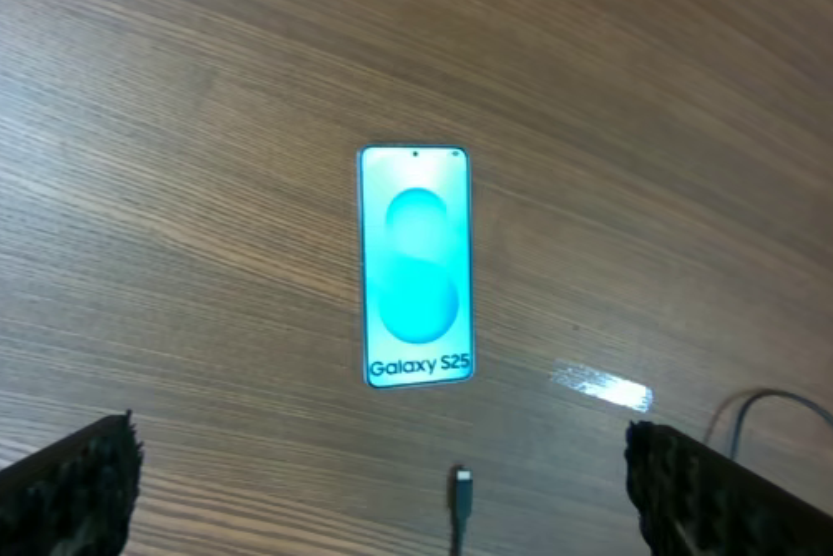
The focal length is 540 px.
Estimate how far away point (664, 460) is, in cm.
8.9
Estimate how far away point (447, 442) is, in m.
0.343
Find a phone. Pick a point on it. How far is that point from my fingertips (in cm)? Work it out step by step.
Where the fingertips would meet: pixel (388, 449), depth ≈ 9.5 cm
Phone: pixel (414, 176), depth ≈ 32.4 cm
Ahead = object depth − fingertip depth = 32.4 − 9.5 = 22.9 cm
Right of the fingertips ≈ 1.3 cm
Down from the fingertips ≈ -8.3 cm
Straight-line distance = √(ahead² + right² + down²) = √(22.9² + 1.3² + (-8.3)²) = 24.4 cm
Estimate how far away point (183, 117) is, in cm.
29.5
